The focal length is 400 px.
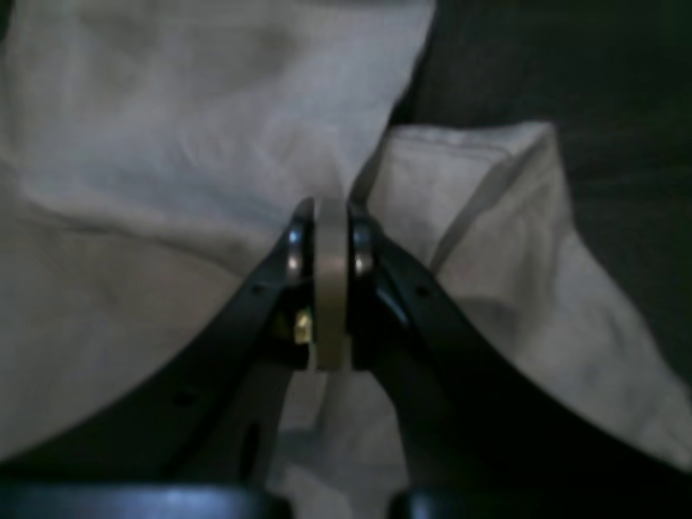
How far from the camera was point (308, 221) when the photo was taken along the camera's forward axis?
4.08 inches

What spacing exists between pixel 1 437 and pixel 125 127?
5.36 inches

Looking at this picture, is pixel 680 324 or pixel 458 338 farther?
pixel 680 324

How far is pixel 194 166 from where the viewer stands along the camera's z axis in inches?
5.79

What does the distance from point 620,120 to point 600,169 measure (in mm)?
20

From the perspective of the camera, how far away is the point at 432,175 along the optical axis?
0.136 meters

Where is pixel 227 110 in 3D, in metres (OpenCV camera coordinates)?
(-0.045, -0.056, 0.148)

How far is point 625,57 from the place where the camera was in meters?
0.151

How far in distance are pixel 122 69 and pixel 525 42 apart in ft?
0.522

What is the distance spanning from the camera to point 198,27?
15.3 centimetres

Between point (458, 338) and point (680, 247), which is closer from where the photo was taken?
point (458, 338)

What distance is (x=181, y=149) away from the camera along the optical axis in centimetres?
14.9

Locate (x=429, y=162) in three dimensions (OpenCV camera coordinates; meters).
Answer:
(0.029, -0.033, 0.136)

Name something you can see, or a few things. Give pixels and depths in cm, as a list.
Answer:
- shirt [166, 107]: 15.2 cm

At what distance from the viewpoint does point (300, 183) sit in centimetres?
13.5

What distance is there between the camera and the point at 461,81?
15.8cm

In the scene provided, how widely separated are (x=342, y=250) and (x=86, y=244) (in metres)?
0.120
